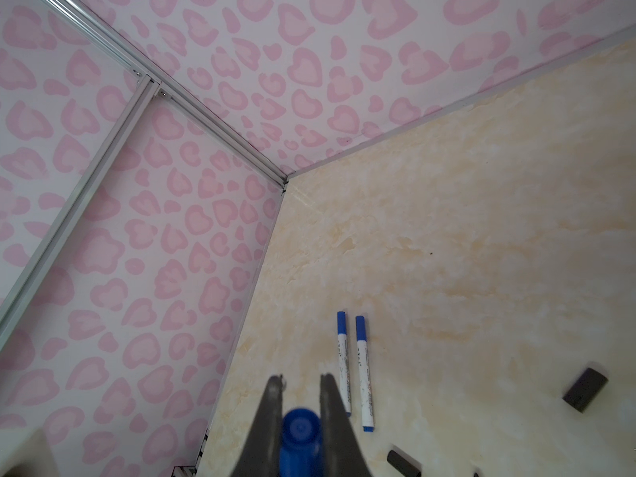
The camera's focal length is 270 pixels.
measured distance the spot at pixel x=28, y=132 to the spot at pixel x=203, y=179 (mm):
322
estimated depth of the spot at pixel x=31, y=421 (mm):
421
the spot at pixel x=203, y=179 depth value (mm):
670
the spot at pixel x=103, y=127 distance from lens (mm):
523
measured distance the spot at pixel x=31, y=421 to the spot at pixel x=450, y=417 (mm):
658
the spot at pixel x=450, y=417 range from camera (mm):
299
